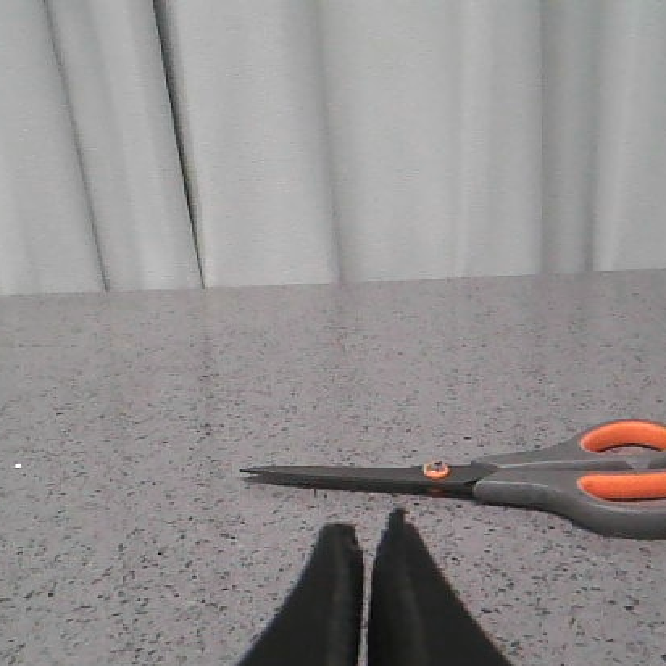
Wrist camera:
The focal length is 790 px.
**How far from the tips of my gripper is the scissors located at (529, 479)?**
Close to 203 mm.

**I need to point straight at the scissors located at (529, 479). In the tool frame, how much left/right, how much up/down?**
You'd move 65 mm right and 82 mm down.

